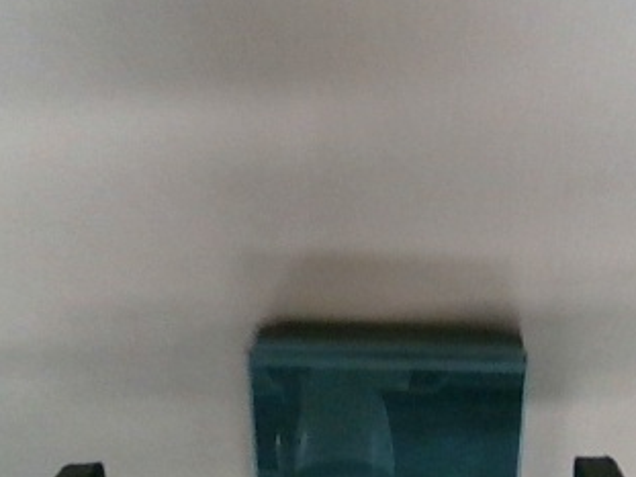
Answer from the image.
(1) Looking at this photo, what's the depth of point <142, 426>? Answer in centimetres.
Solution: 23.9 cm
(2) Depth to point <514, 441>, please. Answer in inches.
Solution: 8.1 in
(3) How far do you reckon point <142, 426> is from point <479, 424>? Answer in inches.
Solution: 3.9 in
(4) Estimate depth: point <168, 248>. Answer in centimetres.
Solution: 21.6 cm
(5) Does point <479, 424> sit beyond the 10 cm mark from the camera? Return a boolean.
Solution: true
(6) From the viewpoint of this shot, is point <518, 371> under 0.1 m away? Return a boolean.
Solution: false
